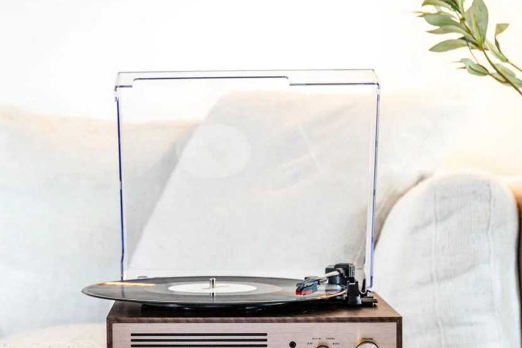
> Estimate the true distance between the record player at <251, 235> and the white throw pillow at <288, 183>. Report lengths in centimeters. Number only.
10.8
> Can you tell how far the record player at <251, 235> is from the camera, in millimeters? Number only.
1653
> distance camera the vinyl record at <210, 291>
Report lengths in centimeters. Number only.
133.4
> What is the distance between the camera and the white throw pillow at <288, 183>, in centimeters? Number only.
171.3
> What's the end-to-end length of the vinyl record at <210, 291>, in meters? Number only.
0.288
